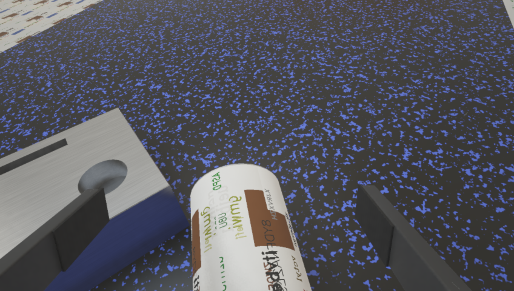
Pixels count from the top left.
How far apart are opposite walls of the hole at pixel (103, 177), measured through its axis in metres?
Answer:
Approx. 0.035 m
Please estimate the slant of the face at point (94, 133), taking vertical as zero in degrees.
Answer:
Approx. 90°
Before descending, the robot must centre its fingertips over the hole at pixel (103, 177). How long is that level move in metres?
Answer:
Approx. 0.126 m
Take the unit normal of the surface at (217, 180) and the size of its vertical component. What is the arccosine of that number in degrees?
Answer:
Approx. 16°
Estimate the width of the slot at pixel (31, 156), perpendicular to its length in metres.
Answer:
Approx. 0.011 m
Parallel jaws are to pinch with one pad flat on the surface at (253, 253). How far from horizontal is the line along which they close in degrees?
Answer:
Approx. 80°
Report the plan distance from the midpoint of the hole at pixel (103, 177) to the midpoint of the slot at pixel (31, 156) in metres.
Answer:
Approx. 0.075 m
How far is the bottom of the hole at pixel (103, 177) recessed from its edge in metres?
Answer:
Approx. 0.020 m
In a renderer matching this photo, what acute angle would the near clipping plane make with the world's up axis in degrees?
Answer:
Approx. 45°
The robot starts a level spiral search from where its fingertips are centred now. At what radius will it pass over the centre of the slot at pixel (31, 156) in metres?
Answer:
Approx. 0.200 m
